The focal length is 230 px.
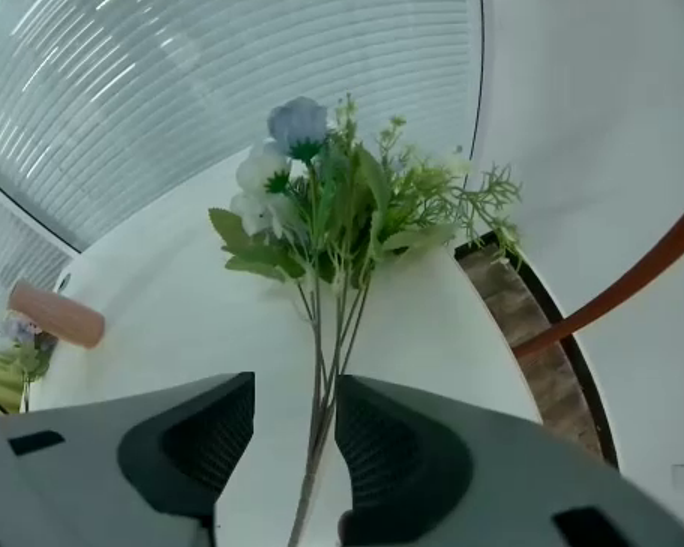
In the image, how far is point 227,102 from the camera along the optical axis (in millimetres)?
289

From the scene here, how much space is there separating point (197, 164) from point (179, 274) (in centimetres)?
25.5

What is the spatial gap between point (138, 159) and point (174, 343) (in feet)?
1.22

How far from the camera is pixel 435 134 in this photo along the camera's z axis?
18.62 inches

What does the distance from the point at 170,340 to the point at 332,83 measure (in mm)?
457

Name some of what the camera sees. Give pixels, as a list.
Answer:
- pinkish cylinder (56, 315)
- stems (318, 369)

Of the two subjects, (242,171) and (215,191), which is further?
(215,191)

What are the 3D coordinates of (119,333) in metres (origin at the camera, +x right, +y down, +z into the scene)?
(-0.280, 0.081, 0.200)

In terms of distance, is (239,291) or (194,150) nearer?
(239,291)

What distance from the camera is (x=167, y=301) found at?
21.1 centimetres

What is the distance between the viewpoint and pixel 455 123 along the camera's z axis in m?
0.46

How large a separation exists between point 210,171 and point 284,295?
0.31m

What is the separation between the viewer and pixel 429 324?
0.526 ft

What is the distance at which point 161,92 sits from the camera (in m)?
0.23

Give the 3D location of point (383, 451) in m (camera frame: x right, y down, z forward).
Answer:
(0.016, 0.061, 0.068)

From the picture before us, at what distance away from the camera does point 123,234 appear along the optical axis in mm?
314

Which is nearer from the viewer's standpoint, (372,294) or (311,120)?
(311,120)

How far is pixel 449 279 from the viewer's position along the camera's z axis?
17.5 centimetres
